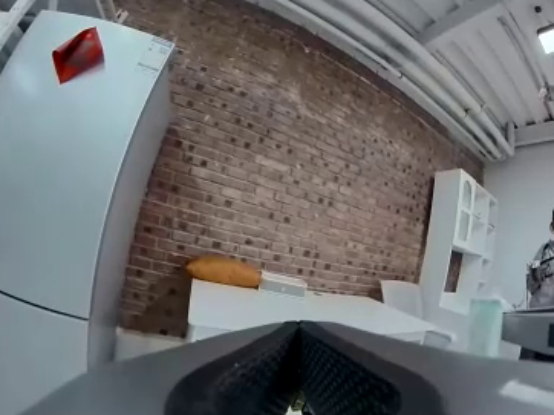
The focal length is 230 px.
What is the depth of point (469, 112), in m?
2.000
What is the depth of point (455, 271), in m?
2.237
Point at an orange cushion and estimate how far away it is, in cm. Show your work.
Location: (221, 270)
Endpoints: (187, 263), (259, 276)
Span in the image = sqrt((259 - 187)^2 + (276 - 263)^2) = 73 px
Physical span: about 35.4 cm
Depth = focal length * physical span / span in the image = 230 * 35.4 / 73 = 111.5 cm
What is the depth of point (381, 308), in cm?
136.9
